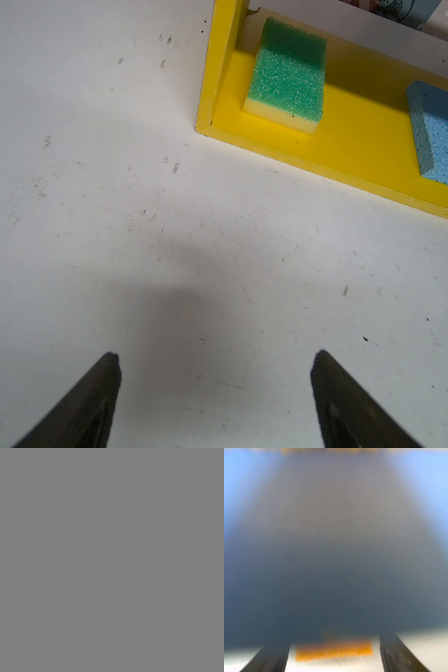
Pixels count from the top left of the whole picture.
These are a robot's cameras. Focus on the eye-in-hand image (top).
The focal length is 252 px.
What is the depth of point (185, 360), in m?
0.152
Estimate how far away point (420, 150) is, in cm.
24.5
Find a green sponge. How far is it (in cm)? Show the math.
Pixel: (285, 77)
Opposite edges: (254, 66), (324, 84)
Span in pixels = √((324 - 254)² + (84 - 66)²) = 72 px
Physical span ≈ 6.7 cm
Distance from the camera = focal length × physical span / span in pixels = 252 × 6.7 / 72 = 23.5 cm
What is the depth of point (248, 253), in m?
0.187
